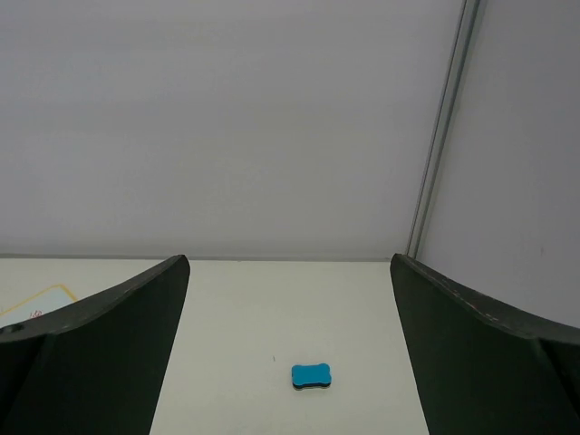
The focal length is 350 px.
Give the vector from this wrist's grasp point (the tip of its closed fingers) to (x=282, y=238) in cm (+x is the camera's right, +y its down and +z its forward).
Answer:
(-2.1, 2.5, 77.5)

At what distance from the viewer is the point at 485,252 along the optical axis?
24.19 inches

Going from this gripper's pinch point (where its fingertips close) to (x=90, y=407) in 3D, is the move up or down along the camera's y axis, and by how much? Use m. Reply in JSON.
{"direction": "down", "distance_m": 0.025}

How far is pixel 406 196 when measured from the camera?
85.1cm

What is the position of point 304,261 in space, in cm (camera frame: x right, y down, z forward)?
(3.4, 10.3, 93.8)

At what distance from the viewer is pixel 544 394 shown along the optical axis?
0.201 feet

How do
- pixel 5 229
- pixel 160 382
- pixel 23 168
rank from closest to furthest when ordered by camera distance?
pixel 160 382
pixel 23 168
pixel 5 229

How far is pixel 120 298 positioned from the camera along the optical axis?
0.10 metres

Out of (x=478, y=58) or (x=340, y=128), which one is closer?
(x=478, y=58)

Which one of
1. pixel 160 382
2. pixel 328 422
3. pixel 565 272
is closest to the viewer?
pixel 160 382

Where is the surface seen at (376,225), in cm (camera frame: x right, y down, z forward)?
(21.7, 0.7, 89.7)

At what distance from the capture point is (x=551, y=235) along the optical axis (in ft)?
1.52

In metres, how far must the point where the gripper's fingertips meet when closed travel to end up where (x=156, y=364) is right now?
0.06

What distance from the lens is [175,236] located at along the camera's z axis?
0.93 m

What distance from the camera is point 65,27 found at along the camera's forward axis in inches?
26.03

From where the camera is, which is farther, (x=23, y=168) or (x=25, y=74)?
(x=23, y=168)

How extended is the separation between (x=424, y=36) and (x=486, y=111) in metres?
0.19

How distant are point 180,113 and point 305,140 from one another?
274 mm

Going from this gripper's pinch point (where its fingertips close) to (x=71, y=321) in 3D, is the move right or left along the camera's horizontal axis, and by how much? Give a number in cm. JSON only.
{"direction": "left", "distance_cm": 4.9}

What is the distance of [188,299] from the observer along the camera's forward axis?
0.82 m

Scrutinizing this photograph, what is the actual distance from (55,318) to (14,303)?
0.97 metres

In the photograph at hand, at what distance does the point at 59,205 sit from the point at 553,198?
1.02 m

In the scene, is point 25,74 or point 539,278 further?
point 25,74

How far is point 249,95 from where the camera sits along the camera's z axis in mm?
725

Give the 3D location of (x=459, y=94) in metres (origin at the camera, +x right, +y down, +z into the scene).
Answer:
(0.336, -0.254, 0.699)

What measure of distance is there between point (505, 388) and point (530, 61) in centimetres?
58.5

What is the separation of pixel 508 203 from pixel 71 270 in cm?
100.2
